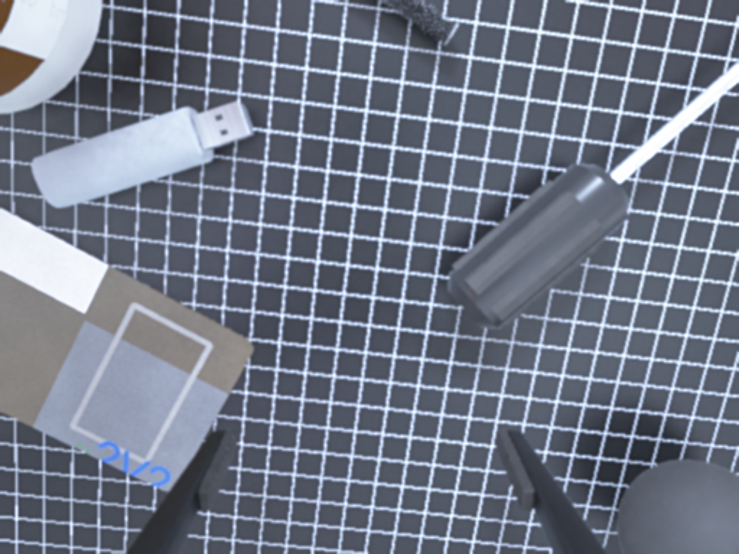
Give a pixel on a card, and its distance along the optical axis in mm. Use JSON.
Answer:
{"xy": [107, 357], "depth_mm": 150}

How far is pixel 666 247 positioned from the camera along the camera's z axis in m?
0.146

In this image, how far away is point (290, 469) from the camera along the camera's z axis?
159mm

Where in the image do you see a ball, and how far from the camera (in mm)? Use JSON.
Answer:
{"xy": [680, 509], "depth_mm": 132}

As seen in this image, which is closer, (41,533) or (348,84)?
(348,84)

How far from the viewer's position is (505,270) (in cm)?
12.7

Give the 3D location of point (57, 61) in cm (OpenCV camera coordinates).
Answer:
(-7.2, -5.0, 12.4)

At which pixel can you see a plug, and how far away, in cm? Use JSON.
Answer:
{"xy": [137, 153], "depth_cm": 12.6}

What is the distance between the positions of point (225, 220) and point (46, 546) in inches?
4.56

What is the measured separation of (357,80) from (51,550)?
165 mm

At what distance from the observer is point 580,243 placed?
4.92 inches

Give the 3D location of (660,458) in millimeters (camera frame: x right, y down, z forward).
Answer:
(86, 54, 160)

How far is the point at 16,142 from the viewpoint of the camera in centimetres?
13.8

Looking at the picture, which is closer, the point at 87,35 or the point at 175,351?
the point at 87,35

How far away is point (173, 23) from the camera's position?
0.133m

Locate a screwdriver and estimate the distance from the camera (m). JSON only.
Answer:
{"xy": [557, 228], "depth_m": 0.125}

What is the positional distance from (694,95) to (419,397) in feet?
0.354

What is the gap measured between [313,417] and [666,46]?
135 mm

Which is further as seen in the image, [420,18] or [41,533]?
[41,533]

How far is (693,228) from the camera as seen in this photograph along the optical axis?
14.5 cm

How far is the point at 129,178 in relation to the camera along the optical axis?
5.08 inches
